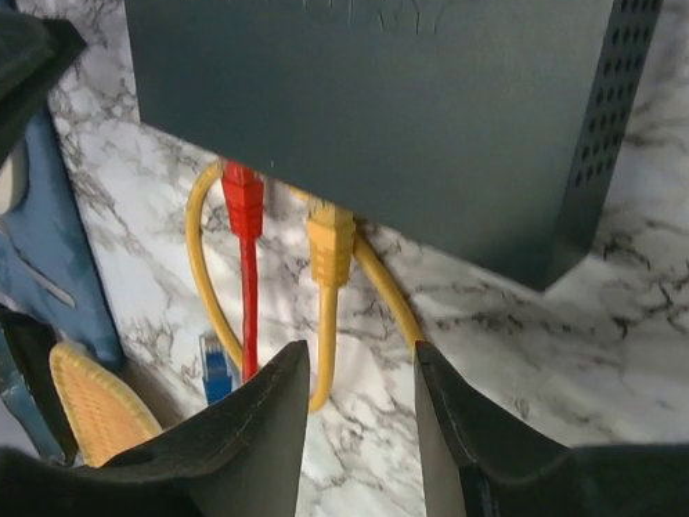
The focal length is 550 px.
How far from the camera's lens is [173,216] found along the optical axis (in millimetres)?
265

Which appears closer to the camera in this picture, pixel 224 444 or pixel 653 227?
pixel 224 444

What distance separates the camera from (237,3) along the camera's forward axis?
143 mm

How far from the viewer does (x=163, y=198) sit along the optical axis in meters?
0.266

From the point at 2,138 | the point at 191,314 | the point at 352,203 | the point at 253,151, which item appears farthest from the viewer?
the point at 191,314

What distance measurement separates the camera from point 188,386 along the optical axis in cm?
32.4

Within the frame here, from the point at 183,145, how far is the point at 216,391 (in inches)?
4.61

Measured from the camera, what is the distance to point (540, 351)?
141 mm

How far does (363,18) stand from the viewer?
0.116 m

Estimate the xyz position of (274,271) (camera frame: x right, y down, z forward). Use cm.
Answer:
(-2.7, 0.5, 21.9)

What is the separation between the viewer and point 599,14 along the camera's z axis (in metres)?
0.082

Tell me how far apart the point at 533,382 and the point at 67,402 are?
1.415 ft

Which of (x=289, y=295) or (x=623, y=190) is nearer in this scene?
(x=623, y=190)

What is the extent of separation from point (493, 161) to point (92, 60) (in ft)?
0.778

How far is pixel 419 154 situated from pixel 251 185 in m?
0.086

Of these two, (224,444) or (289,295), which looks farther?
(289,295)

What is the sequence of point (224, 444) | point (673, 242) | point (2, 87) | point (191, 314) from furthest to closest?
point (191, 314), point (2, 87), point (673, 242), point (224, 444)

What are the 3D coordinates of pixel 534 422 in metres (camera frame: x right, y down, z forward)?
(0.054, 0.047, 0.150)

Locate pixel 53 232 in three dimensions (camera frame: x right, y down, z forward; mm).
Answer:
(-189, -16, 366)

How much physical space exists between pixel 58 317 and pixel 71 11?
0.872 feet

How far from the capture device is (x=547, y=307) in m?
0.136

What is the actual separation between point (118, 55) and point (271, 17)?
146 millimetres

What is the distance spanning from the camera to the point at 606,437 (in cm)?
13.5
